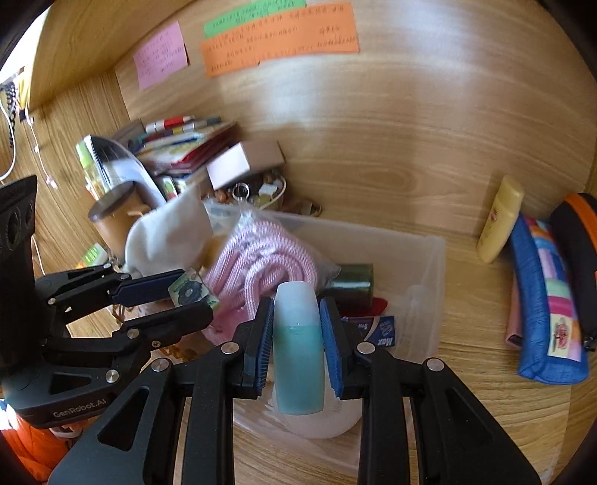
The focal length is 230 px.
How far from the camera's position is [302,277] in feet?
0.55

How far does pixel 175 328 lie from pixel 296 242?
98mm

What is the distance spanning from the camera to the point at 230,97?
0.26 metres

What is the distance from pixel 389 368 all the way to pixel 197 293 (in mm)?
117

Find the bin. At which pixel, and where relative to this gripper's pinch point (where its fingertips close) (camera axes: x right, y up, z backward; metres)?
[429, 261], offset (0.106, 0.026, -0.032)

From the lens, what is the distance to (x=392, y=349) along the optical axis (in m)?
0.17

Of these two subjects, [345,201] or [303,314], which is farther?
[345,201]

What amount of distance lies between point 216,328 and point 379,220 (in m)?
0.24

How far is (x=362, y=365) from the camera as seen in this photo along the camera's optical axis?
0.240ft

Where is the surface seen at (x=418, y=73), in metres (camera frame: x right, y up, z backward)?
(0.122, 0.173, -0.155)

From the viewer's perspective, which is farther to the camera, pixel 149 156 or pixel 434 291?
pixel 149 156

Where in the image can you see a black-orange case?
(578, 239)

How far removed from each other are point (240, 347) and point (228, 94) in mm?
313

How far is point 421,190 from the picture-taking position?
9.53 inches

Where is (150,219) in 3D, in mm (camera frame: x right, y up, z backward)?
(-120, 24, -164)

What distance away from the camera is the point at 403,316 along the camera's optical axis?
18.1 cm

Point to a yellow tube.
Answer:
[500,220]

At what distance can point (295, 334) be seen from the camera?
105 millimetres

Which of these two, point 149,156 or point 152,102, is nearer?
point 149,156

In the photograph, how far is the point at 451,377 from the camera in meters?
0.06

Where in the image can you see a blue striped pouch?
[545,299]
